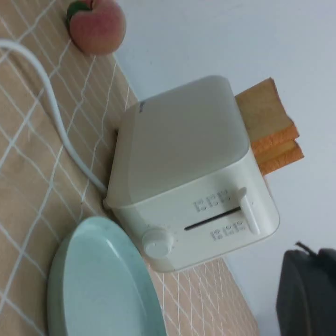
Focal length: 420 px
Prompt: What's the z-distance of the bread machine at pixel column 187, row 173 from the camera? Round it.
Response: 41 cm.

Prompt: What's the z-distance of pixel column 243, row 22 from the camera? Round it.
Response: 72 cm.

Prompt: What's the z-distance of pixel column 143, row 239 from the camera? Round it.
Response: 43 cm.

Prompt: What's the z-distance of pixel column 312, row 39 from the camera? Round it.
Response: 74 cm.

Prompt: What's the z-distance of pixel column 9, row 262 from the camera? Round it.
Response: 28 cm.

Prompt: What's the z-distance of pixel column 250, row 162 from the camera? Round it.
Response: 41 cm.

Prompt: How much distance lies between the bread machine at pixel column 187, row 173 and pixel column 115, row 72, point to point? Round it.
Response: 37 cm.

